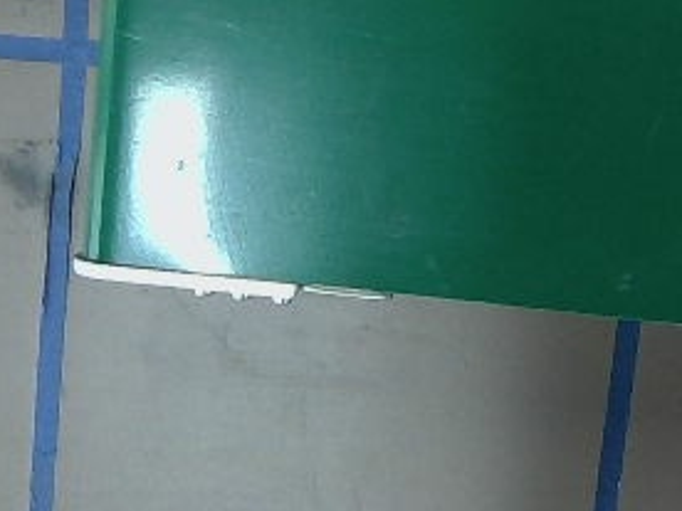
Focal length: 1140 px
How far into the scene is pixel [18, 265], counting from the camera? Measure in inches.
20 inches.
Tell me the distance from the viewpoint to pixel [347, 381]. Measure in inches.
19 inches.
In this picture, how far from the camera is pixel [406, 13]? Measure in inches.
16 inches.
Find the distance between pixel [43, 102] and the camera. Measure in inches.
19 inches.
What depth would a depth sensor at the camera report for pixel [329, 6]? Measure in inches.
16 inches.
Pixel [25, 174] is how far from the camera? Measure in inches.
19 inches.
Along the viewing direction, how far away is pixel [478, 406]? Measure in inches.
19 inches.
